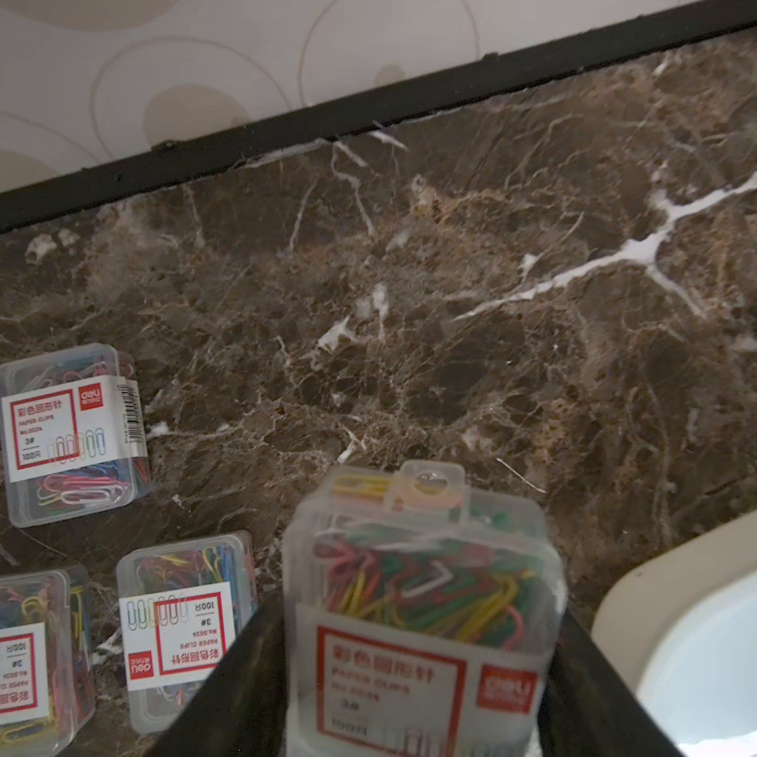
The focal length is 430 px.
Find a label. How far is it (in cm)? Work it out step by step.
Location: (74, 424)
Endpoints: (63, 384), (79, 466)
Size in the image = sqrt((79 - 63)^2 + (466 - 384)^2) = 84 px
Actual size: about 3.5 cm
Depth = focal length * actual size / size in the image = 430 * 3.5 / 84 = 17.9 cm
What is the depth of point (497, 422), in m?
0.208
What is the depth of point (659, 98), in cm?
22.2
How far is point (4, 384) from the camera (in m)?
0.189
